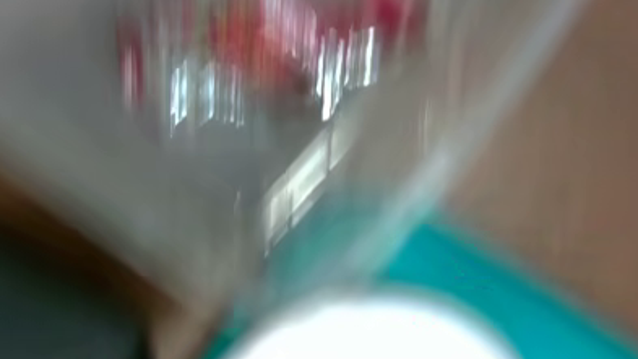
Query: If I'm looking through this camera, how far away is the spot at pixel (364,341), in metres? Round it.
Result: 0.25 meters
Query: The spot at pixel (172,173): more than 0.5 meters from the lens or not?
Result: no
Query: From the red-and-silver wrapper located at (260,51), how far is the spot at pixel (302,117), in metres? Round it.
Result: 0.04 meters
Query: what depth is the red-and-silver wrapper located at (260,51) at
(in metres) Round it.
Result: 0.24 meters
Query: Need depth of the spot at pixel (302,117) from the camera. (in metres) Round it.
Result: 0.25 meters
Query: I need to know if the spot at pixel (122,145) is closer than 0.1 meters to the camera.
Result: no
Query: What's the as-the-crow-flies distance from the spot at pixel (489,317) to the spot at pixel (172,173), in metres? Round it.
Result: 0.17 meters
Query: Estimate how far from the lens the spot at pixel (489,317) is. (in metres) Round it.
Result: 0.27 meters
